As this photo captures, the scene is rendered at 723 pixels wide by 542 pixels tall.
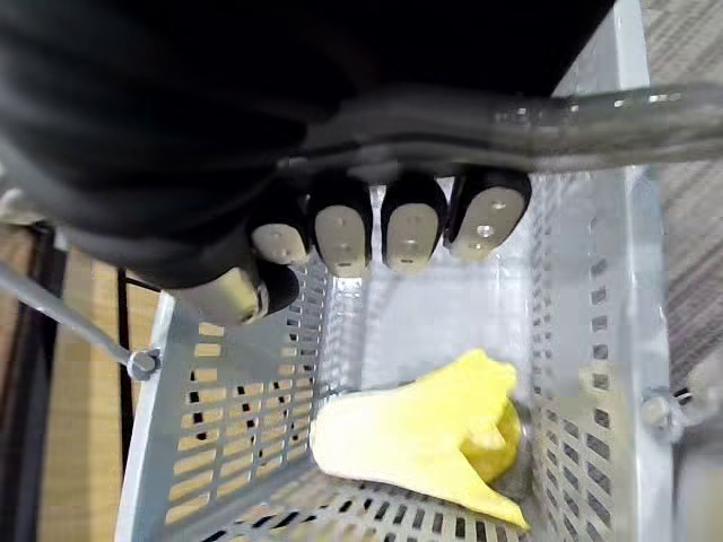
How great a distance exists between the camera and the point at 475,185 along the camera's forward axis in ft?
0.249

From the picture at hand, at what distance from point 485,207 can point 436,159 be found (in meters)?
0.018

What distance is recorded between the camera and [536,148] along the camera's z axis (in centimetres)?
6.4

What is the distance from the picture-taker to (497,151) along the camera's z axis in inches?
2.57

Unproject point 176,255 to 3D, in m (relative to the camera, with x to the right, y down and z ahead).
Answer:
(-0.034, -0.006, 0.066)

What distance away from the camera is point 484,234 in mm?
89

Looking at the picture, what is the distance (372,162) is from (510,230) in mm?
41

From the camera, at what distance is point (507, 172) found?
7.2 cm

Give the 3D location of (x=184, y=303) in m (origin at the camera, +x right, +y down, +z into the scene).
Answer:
(-0.042, 0.005, 0.086)

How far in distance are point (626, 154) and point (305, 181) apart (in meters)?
0.063

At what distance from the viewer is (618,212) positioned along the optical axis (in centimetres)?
12.6

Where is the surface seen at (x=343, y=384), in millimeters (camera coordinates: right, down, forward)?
(-8, 99, 336)

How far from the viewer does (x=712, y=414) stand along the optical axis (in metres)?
0.094

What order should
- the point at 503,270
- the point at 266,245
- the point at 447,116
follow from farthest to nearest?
the point at 503,270, the point at 266,245, the point at 447,116

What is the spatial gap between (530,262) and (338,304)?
183 mm

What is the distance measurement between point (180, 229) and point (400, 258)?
0.056 m

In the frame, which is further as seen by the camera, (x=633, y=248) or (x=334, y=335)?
(x=334, y=335)

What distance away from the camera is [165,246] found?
64 mm

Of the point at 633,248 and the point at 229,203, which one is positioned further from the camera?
the point at 633,248

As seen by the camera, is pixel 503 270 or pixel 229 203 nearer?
pixel 229 203

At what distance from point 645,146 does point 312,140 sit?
6.0cm

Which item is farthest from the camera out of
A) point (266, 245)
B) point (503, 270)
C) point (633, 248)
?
point (503, 270)

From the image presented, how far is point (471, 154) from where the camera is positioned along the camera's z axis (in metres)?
0.067
